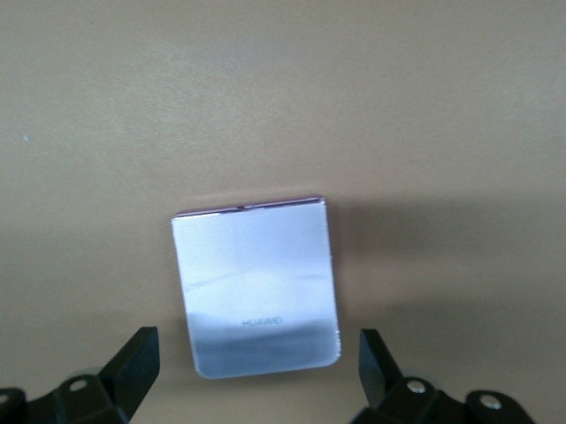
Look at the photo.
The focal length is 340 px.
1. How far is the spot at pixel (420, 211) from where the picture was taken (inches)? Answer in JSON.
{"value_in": 6.9}
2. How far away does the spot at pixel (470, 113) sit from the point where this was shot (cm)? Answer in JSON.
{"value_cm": 16.8}
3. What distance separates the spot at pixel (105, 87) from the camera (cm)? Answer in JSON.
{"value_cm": 17.3}
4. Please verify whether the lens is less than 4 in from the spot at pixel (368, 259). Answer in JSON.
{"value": false}
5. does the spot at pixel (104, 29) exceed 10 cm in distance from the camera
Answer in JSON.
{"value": true}
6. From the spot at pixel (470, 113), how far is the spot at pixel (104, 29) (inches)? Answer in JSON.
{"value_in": 7.4}
